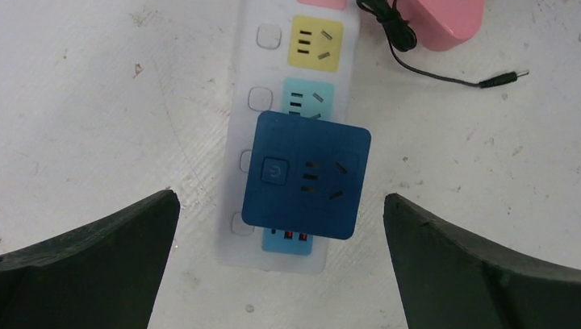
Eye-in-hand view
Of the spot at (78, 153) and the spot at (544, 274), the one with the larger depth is the spot at (78, 153).
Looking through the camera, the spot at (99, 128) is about 10.0 inches away.
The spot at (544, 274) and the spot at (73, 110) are 11.2 inches apart.
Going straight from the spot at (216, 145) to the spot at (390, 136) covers 5.2 inches.
